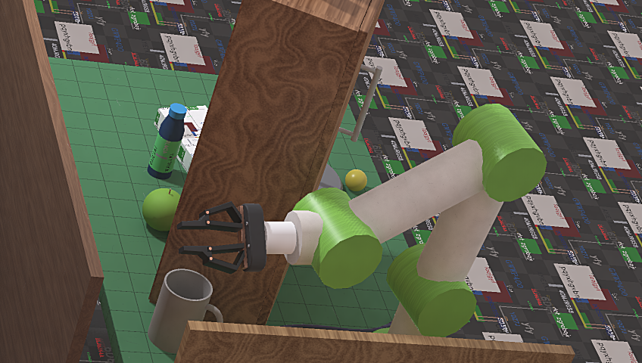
Now find how far the point at <412, 234> is from the mug at <179, 307>. Give it in m. Just the number.
=> 1.85
In this picture, how far from the camera is the mug at <179, 307> in m? Just the number.
=> 3.63
Along the viewing direction, how far away is the point at <435, 330> in m? Just the number.
=> 3.70
Estimate how far from the lens the bottle at <167, 143> is. Give it in m. Just the number.
=> 4.01
Depth of the ball at <356, 180> minus depth of the point at <475, 134> in m? Just the number.
=> 0.62
Which is closer: the point at <189, 157>, the point at <367, 202>?
=> point at <367, 202>
